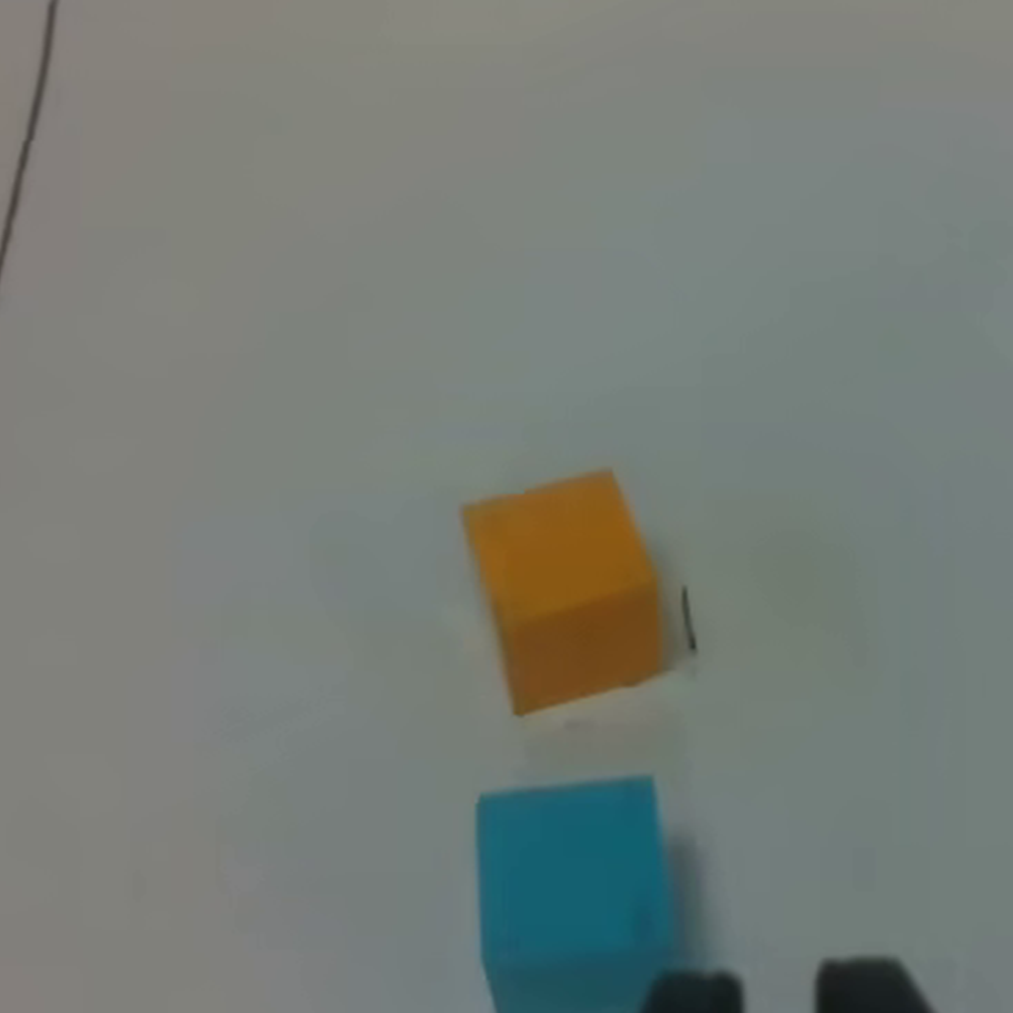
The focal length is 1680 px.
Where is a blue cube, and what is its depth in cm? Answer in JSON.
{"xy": [569, 901], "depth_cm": 35.1}
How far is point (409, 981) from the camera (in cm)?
37.9
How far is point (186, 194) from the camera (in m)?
0.553
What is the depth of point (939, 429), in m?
0.485
